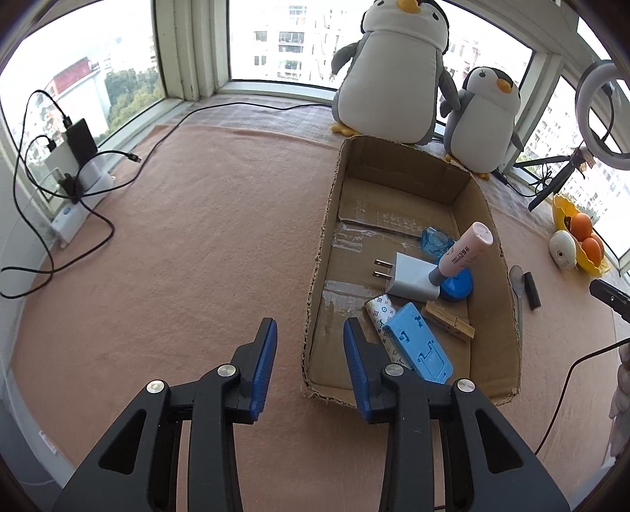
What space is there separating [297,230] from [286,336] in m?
0.107

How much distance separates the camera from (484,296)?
7.46 inches

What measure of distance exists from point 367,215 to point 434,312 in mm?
123

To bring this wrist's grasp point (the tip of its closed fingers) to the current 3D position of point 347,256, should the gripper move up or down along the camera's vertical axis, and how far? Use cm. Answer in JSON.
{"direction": "up", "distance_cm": 4.0}

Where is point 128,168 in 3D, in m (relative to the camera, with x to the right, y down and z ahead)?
(-0.294, -0.151, 0.286)

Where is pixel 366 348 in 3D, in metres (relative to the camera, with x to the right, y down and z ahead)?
(0.023, 0.035, 0.093)

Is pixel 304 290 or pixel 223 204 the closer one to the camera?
pixel 304 290

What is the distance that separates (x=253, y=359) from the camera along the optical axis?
0.283 ft

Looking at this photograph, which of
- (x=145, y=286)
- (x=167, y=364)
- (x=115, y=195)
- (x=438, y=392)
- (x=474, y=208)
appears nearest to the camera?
(x=438, y=392)

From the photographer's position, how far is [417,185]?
10.93 inches

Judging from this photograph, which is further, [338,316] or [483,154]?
[483,154]

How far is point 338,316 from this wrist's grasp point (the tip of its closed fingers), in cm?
6.9

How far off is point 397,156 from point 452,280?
0.510 ft

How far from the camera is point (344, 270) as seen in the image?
0.220 metres

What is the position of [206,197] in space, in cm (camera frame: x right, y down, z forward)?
(-12.3, -7.6, 26.0)

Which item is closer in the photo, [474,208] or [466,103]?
[474,208]

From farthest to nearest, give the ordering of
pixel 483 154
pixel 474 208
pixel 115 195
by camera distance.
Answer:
pixel 483 154, pixel 115 195, pixel 474 208

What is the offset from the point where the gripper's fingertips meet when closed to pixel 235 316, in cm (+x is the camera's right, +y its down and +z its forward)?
(-6.3, 1.0, 6.3)

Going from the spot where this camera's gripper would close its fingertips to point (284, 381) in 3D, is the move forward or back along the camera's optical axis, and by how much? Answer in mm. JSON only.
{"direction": "forward", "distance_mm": 40}

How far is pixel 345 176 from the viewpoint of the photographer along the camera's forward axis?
0.941ft

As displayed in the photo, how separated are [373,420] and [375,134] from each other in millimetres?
389

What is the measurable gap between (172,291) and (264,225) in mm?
114

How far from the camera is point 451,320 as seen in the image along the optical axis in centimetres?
18.5

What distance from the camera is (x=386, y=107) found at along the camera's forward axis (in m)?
0.303

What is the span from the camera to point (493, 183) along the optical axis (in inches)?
14.19

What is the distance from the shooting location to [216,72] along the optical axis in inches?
15.53

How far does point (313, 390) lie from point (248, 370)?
4.8 cm
